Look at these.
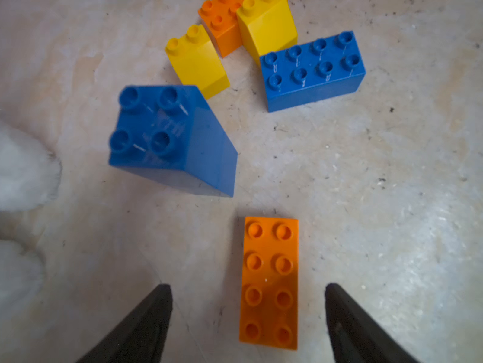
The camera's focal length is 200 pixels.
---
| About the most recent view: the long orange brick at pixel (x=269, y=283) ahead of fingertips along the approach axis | 1.5 cm |
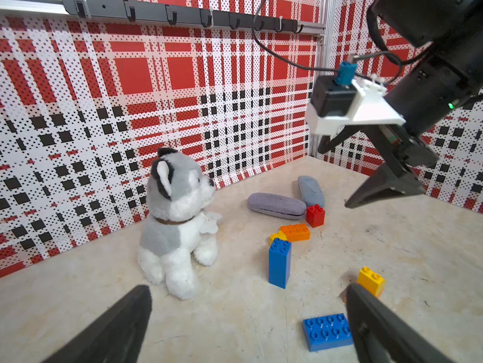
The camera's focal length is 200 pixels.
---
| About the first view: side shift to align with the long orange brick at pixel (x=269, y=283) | right 1.3 cm |
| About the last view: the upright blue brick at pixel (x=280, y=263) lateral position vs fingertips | right 5.9 cm |
